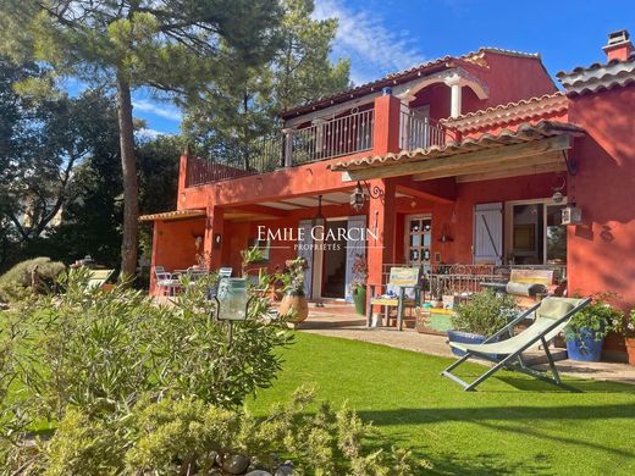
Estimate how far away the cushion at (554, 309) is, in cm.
477.3
